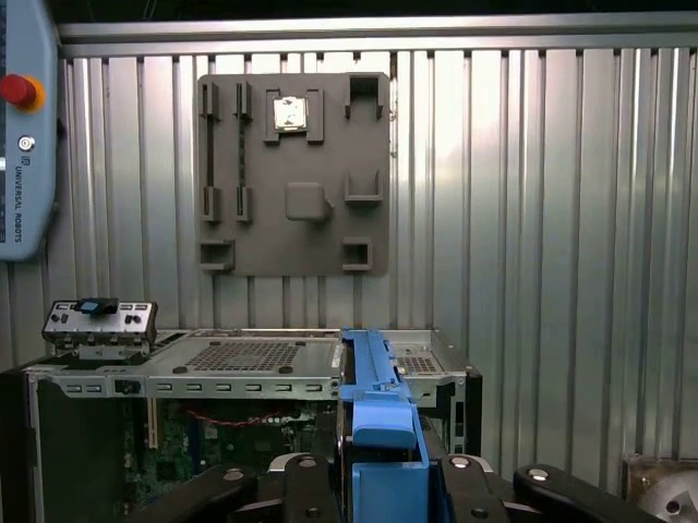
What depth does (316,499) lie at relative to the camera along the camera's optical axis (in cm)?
9.5

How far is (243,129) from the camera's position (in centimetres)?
46.0

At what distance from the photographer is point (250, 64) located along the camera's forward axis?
0.474 m

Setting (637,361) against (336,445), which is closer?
(336,445)

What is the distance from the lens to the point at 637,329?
18.71 inches

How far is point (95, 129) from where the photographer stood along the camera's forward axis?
0.477 metres

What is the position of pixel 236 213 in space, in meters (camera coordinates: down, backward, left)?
(-0.056, -0.446, 0.117)

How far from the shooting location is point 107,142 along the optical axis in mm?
478

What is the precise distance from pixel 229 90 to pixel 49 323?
0.283 meters

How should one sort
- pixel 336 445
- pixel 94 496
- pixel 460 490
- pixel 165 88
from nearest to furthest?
pixel 460 490 → pixel 336 445 → pixel 94 496 → pixel 165 88

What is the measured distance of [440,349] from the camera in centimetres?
40.9

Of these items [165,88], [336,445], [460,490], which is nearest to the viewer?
[460,490]

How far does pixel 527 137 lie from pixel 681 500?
42.2 cm

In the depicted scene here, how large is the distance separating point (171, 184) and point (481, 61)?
36.5 centimetres

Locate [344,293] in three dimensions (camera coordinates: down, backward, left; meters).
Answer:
(0.029, -0.480, 0.006)

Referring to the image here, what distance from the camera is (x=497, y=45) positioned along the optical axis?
1.510 ft

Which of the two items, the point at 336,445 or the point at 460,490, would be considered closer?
the point at 460,490

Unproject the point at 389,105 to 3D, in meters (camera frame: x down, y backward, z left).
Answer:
(-0.177, -0.468, -0.044)

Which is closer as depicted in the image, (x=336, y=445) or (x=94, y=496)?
(x=336, y=445)

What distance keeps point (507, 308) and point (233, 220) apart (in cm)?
31.6

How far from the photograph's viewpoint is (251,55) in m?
0.469

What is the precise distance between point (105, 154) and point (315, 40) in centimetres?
26.5

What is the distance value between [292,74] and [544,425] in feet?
1.566
